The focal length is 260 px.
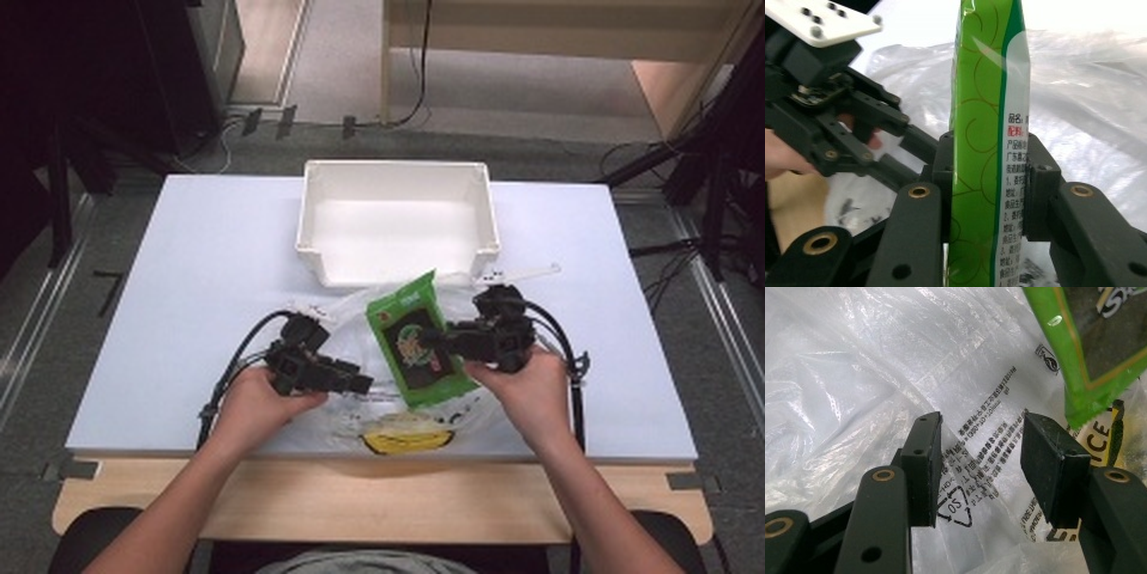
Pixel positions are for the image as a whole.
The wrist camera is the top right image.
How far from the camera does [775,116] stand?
0.173 m

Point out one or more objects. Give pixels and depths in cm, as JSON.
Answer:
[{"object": "green foil snack packet", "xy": [991, 120], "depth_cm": 7.5}]

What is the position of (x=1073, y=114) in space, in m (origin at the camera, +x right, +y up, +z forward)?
(0.090, 0.022, 0.194)

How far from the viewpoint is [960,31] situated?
73 mm

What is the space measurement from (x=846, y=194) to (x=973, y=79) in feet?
0.760

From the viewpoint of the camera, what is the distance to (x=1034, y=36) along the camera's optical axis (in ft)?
0.844

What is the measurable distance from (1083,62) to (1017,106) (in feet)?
0.572

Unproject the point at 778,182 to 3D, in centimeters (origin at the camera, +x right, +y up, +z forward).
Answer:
(-25.4, -5.6, 38.6)

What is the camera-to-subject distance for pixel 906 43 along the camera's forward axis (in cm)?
36.7

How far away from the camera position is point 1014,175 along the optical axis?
0.254 ft

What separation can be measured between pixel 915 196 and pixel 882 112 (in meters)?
0.157

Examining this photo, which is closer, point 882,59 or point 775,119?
point 775,119

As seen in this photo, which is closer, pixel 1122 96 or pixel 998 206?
pixel 998 206

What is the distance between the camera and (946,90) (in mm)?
266

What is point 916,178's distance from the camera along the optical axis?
0.184 m

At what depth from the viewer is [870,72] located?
28.1 centimetres

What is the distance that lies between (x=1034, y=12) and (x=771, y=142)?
27.2 cm

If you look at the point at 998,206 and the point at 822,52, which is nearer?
the point at 998,206
